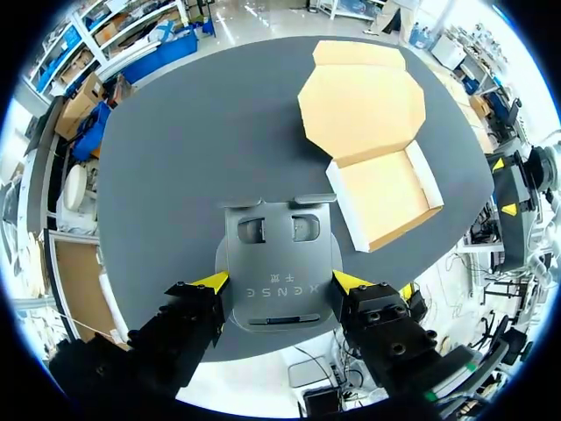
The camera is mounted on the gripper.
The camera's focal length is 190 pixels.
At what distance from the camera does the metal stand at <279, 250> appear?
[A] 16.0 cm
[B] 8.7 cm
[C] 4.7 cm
B
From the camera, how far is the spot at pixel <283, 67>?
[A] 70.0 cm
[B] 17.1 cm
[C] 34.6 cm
C
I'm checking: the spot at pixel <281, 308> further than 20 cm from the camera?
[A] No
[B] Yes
A
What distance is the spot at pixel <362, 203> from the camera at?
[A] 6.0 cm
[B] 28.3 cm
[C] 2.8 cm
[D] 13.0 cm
B
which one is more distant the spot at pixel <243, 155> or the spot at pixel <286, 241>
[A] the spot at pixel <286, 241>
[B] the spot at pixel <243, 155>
B
